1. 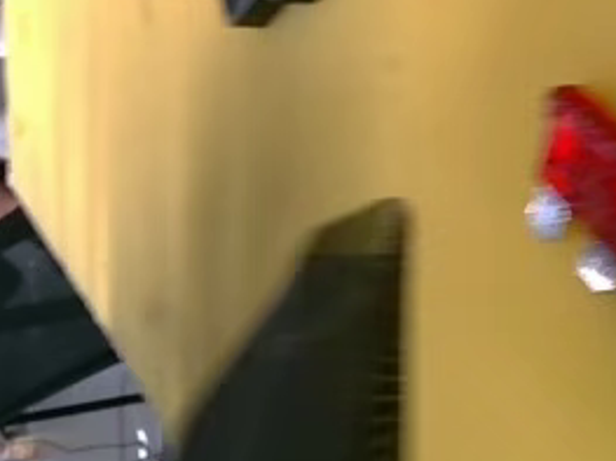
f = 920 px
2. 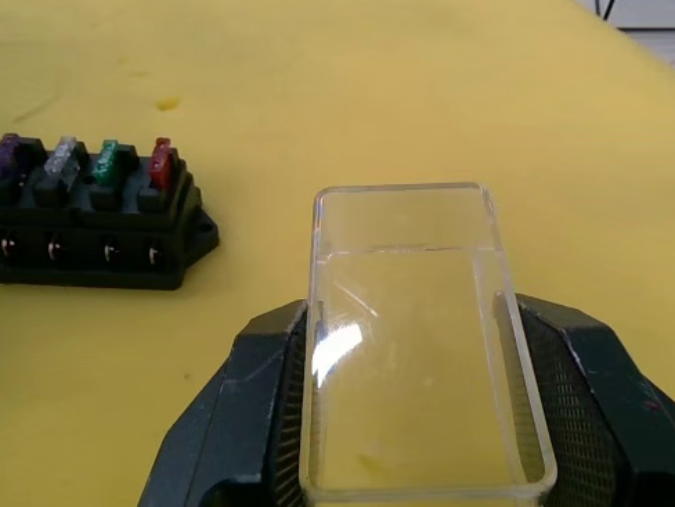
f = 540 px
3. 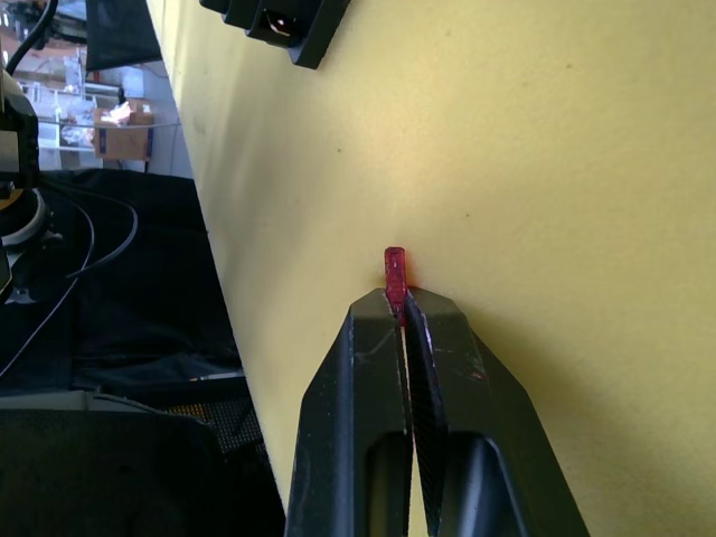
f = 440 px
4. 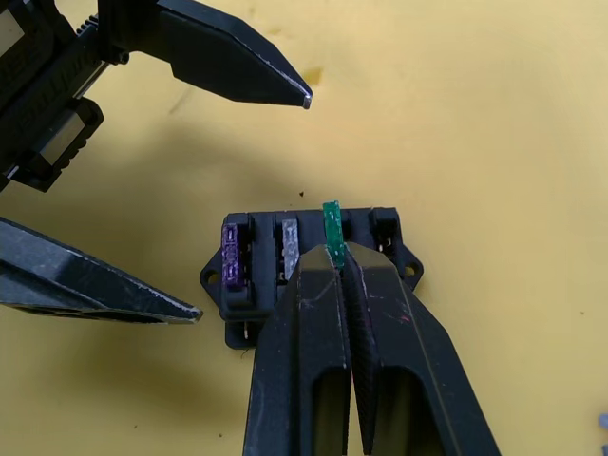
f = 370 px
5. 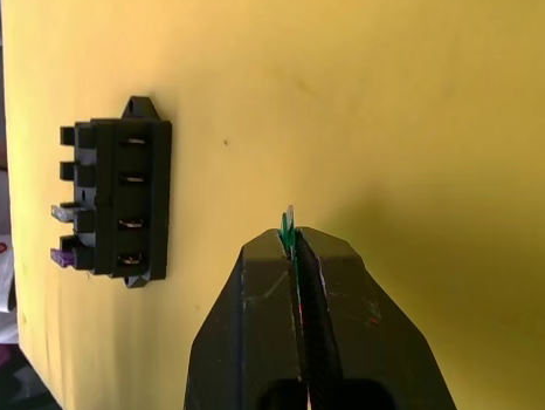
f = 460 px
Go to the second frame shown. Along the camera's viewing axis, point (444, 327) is 0.099 meters out.
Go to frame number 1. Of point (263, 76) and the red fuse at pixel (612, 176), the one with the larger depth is point (263, 76).
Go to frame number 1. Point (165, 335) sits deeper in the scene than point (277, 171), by 0.092 meters.
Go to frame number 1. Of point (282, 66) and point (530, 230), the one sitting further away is point (282, 66).
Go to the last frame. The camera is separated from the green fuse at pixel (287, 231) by 0.106 meters.
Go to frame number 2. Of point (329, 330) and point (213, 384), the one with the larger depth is point (329, 330).
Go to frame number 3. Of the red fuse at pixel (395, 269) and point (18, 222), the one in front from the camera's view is the red fuse at pixel (395, 269).
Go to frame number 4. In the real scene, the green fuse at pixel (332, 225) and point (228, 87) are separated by 0.065 meters, point to point.
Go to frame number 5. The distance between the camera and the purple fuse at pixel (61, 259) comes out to 0.183 meters.
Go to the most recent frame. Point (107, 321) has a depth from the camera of 0.246 meters.
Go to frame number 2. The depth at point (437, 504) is 0.071 meters.
